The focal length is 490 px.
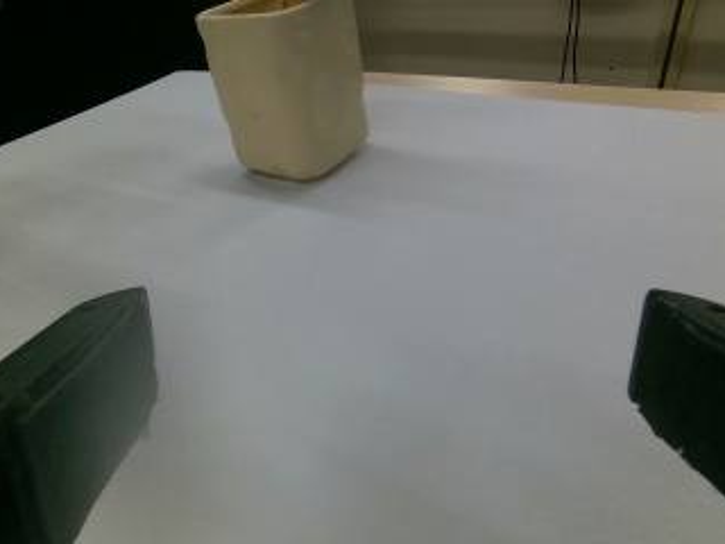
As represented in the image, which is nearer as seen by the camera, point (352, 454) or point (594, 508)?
point (594, 508)

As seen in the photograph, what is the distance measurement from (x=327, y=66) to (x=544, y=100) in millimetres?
196

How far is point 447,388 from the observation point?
0.617ft

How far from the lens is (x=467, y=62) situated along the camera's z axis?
4.873 ft

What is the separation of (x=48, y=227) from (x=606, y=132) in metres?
0.394

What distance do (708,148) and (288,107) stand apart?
0.258 meters

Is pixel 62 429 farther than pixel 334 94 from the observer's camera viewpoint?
No

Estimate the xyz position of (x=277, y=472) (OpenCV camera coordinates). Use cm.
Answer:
(-2.9, 6.9, 16.9)

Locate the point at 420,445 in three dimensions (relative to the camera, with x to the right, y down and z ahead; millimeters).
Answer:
(20, 60, 171)

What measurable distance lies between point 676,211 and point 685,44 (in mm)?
1236

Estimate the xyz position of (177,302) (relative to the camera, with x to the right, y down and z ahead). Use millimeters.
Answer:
(-96, 16, 252)

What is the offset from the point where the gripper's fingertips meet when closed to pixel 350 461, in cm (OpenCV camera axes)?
(-0.9, 5.9, 5.7)

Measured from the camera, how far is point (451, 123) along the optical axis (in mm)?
388

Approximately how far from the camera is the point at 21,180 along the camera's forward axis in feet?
1.371

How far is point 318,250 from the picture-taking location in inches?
10.73

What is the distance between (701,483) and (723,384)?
105 mm

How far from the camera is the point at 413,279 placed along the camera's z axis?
0.793 feet

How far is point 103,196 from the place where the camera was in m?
0.368

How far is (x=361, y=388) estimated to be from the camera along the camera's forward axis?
0.193 meters

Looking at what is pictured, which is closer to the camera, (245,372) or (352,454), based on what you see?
(352,454)

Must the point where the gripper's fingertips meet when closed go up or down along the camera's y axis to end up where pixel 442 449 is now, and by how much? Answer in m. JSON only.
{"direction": "down", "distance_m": 0.054}

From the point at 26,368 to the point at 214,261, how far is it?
22.1 cm

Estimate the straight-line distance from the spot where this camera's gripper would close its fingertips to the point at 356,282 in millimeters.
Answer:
134

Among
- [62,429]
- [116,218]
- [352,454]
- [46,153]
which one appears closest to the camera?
[62,429]

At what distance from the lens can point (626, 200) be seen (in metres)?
0.274

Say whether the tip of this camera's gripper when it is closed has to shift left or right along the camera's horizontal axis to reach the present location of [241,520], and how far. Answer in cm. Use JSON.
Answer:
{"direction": "left", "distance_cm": 4.4}

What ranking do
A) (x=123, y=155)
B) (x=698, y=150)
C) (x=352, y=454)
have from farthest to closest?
(x=123, y=155) → (x=698, y=150) → (x=352, y=454)
